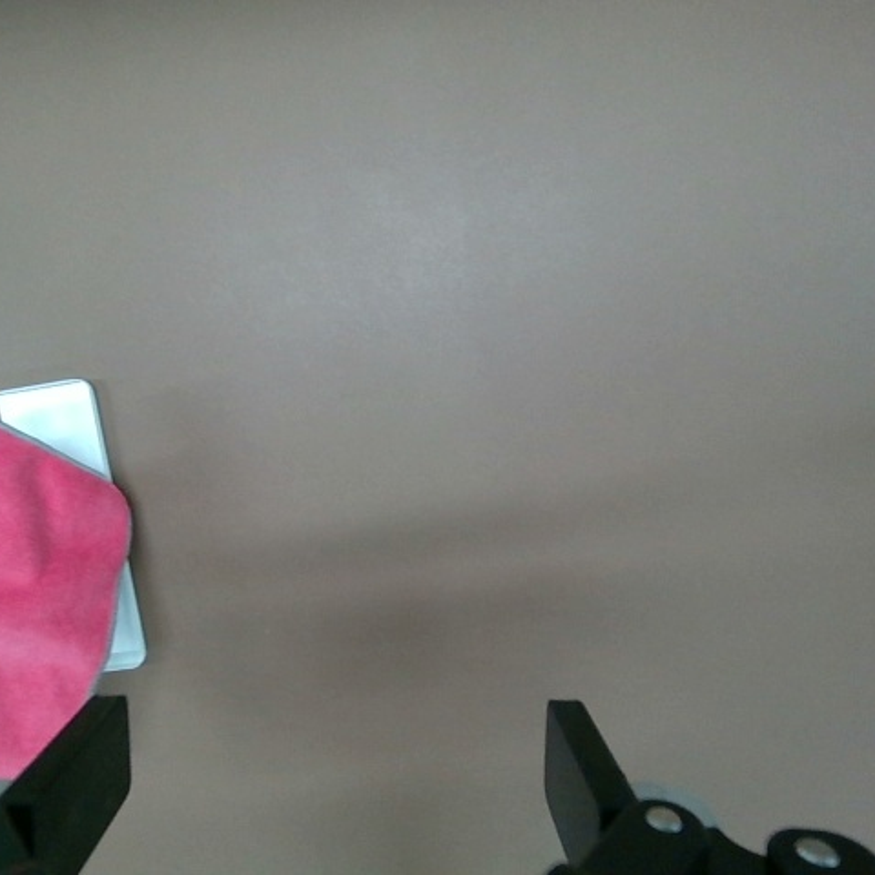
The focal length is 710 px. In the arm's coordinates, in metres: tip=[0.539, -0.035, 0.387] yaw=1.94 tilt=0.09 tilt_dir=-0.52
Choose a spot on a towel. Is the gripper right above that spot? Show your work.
Towel: at (10, 536)
Spot straight below the gripper: (408, 453)
Gap right in the picture ≈ -0.256 m
Gap up in the picture ≈ -0.036 m
Picture right, in the arm's axes = (cos(yaw), sin(yaw)) = (cos(1.94), sin(1.94)) = (-0.361, 0.933)
Picture up, in the arm's axes = (-sin(yaw), cos(yaw)) = (-0.933, -0.361)
Move = gap right × picture right + gap up × picture up = -0.256 × (-0.361, 0.933) + (-0.036) × (-0.933, -0.361) = (0.126, -0.226) m
Goal = tip + move = (0.539, -0.035) + (0.126, -0.226) = (0.665, -0.261) m
Length of the move = √(0.126² + (-0.226)²) = 0.259 m
Lined up (within 0.02 m)? 0.259 ≥ 0.02, so no
